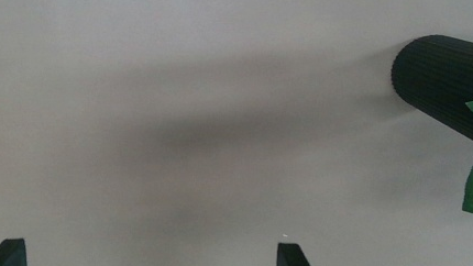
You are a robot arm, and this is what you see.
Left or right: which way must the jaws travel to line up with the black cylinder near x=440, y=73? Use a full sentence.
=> Horizontally, the black cylinder near x=440, y=73 is offset from the gripper to the right.
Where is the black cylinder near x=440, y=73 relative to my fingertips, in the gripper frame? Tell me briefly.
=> Go 0.284 m right, 0.051 m up and 0.285 m forward.
